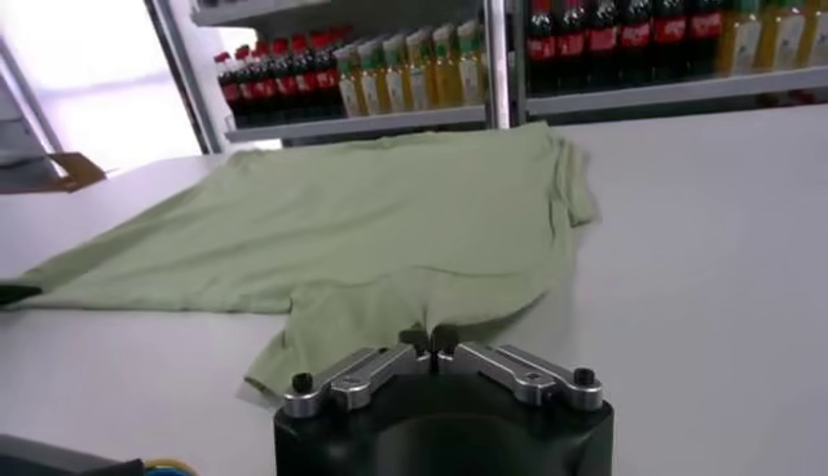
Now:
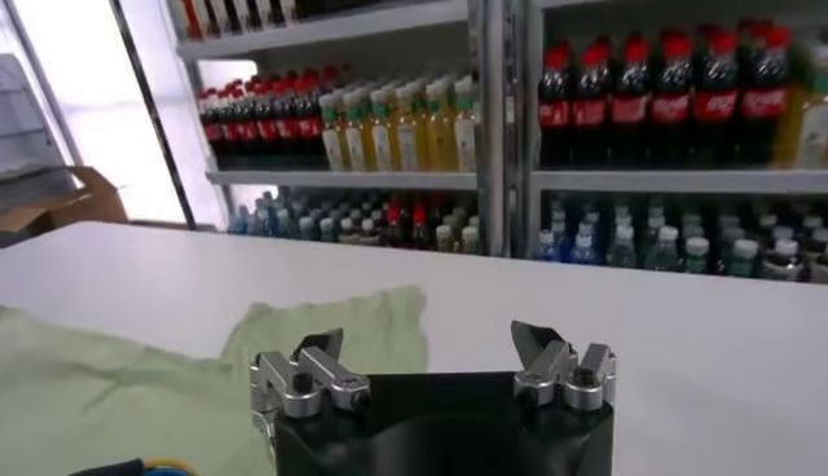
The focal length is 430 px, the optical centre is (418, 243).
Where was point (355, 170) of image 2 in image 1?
[371, 113]
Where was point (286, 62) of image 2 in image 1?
[289, 27]
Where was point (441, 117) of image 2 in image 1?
[447, 60]
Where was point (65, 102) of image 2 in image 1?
[44, 89]
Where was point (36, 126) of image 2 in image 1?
[12, 116]
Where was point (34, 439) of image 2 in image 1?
[265, 235]
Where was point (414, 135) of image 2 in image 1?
[424, 77]
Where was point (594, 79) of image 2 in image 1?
[574, 15]
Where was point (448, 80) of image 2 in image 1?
[449, 27]
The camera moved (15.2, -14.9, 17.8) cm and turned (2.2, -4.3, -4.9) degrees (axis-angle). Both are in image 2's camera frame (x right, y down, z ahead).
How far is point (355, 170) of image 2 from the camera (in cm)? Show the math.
In image 1: (371, 113)
Lens distortion: small
Corrected for the turn = (371, 113) rotated by (-2.2, 4.3, 4.9) degrees = (414, 129)
Disparity in x = 414 - 355 = 59 px
Pixels from centre = 414 - 418 = -4 px
Depth = (focal length * move right - pixels from centre * move ahead) / disparity = (430 * 15.2 - (-4) * 17.8) / 59 = (6536 - (-71.2)) / 59 = 6607.2 / 59 = 112.0 cm
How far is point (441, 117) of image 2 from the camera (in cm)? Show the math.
In image 1: (447, 60)
Lens distortion: small
Corrected for the turn = (447, 60) rotated by (-2.2, 4.3, 4.9) degrees = (494, 82)
Disparity in x = 494 - 441 = 53 px
Pixels from centre = 494 - 418 = 76 px
Depth = (focal length * move right - pixels from centre * move ahead) / disparity = (430 * 15.2 - 76 * 17.8) / 53 = (6536 - 1352.8) / 53 = 5183.2 / 53 = 97.8 cm
